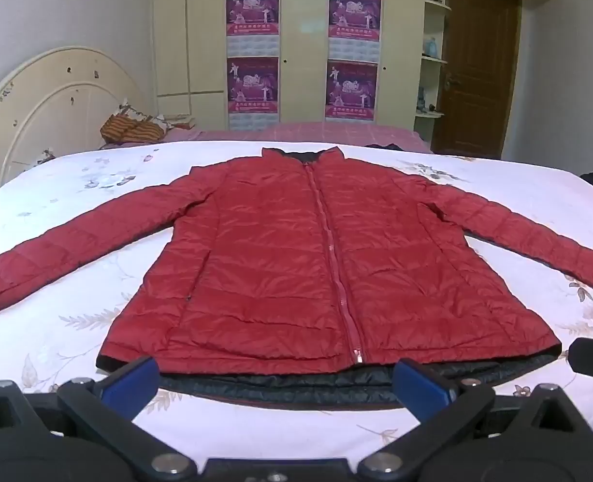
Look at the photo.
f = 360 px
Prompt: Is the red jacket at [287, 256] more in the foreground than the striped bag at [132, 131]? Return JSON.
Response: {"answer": true}

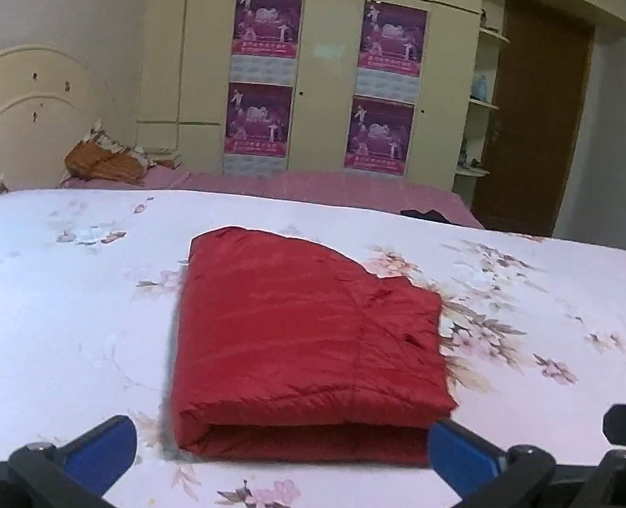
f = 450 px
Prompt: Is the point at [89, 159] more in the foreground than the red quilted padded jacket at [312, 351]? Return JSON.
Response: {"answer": false}

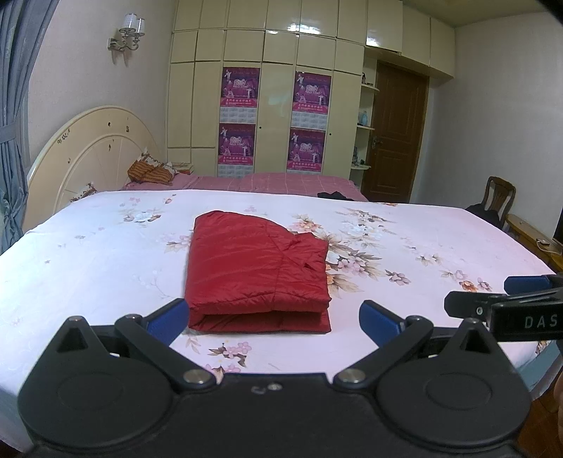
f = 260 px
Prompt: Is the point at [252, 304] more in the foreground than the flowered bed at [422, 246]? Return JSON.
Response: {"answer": true}

